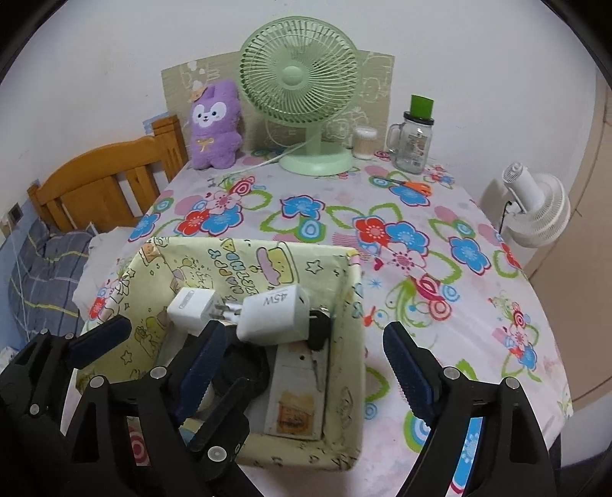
**What is the Euclidean distance between the surface at 147,107 and the surface at 169,86? I need it in centimeters. Reply in plain English.**
9.6 cm or so.

**How far off is the surface at 461,269 from whoever took this picture? I need it in centimeters. Reply in plain English.**
Approximately 28.8 cm.

**Tell me how far it is between the surface at 396,330 and the surface at 461,269. I need it in centimeters. Reply in plain English.**
My estimate is 26.3 cm.

**How far is the surface at 484,338 away from the surface at 161,335? I need it in centimeters. Reply in plain English.**
Roughly 36.5 cm.

**Which object, the surface at 169,86 or the surface at 494,177, has more distance to the camera? Reply in plain English.**
The surface at 494,177 is further away.

**I'd like the distance from the camera to the surface at 396,330. I need it in centimeters. Reply in plain English.**
Around 10.2 cm.

**i need the depth for the surface at 147,107
I need it in centimeters. Reply in plain English.**
Close to 44.3 cm.

